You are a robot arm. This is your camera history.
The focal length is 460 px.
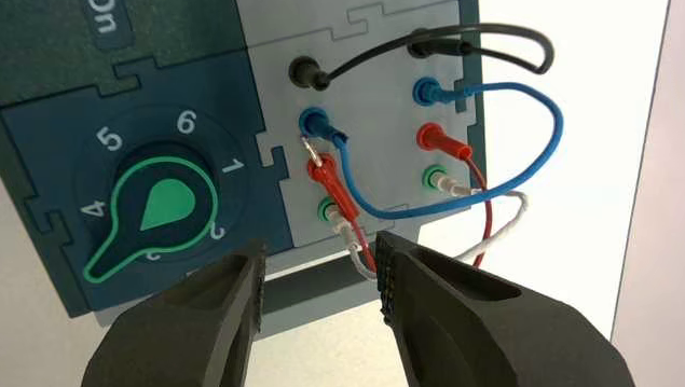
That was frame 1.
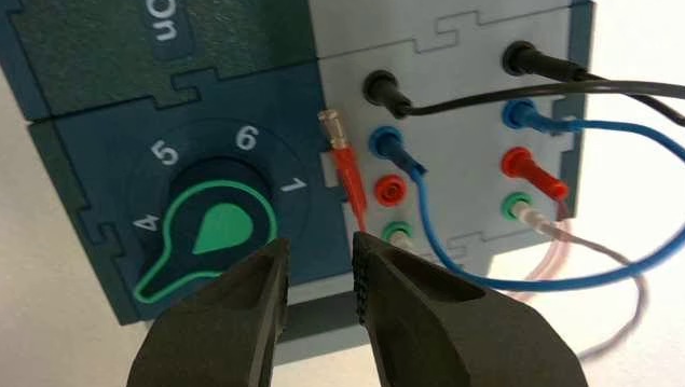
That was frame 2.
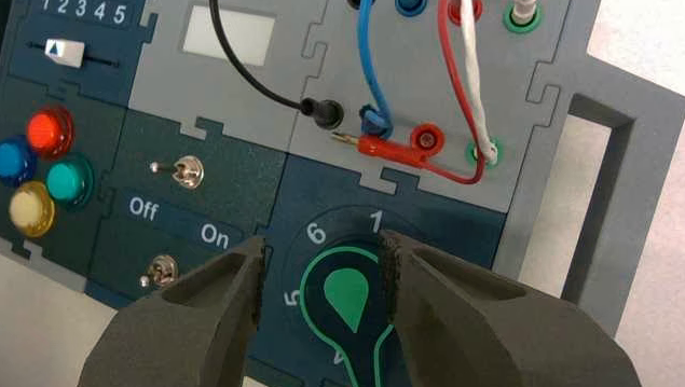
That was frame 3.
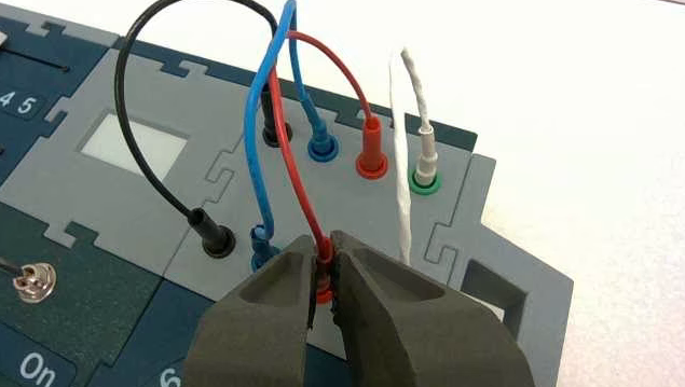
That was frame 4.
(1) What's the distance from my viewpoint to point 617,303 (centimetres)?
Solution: About 25.6 centimeters
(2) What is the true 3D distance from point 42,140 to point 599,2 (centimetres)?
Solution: About 37.5 centimeters
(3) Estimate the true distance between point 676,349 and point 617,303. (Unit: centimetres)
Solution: About 3.0 centimeters
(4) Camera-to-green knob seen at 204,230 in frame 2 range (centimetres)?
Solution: About 16.7 centimeters
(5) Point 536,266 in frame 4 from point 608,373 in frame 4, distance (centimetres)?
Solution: About 9.6 centimeters
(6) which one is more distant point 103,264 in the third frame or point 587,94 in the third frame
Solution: Point 103,264 in the third frame
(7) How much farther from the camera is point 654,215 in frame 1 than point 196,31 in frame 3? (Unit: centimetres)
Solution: 16.7 centimeters
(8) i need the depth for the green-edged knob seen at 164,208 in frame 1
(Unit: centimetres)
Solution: About 17.8 centimeters
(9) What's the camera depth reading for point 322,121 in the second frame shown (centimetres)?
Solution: About 18.1 centimeters
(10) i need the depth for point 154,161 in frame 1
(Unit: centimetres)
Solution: About 17.0 centimeters
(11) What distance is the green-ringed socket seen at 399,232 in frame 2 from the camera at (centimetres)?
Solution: About 20.9 centimeters
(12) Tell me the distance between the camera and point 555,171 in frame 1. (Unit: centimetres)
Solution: About 37.0 centimeters
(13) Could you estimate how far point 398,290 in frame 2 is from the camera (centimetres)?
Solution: About 10.2 centimeters
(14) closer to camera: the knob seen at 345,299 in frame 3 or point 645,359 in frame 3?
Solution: The knob seen at 345,299 in frame 3
